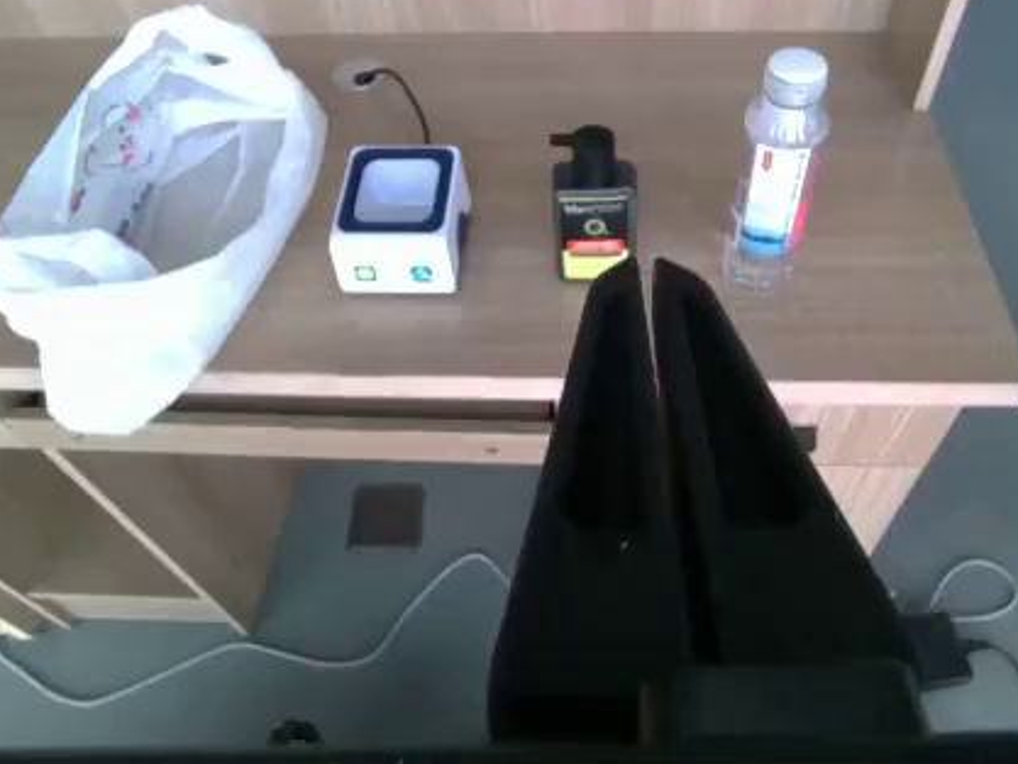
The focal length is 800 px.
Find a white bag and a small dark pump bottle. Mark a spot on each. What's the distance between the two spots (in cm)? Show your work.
White bag: pixel (108, 257), depth ≈ 57.4 cm
Small dark pump bottle: pixel (592, 181), depth ≈ 57.8 cm
Difference in the image plane ≈ 35.4 cm
Depth difference = 57.8 − 57.4 = 0.4 cm
Total distance = √(difference in the image plane² + depth difference²) = √(35.4² + 0.4²) = 35.4 cm
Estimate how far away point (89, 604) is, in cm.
112.3
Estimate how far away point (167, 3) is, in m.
0.862
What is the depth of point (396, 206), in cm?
64.0
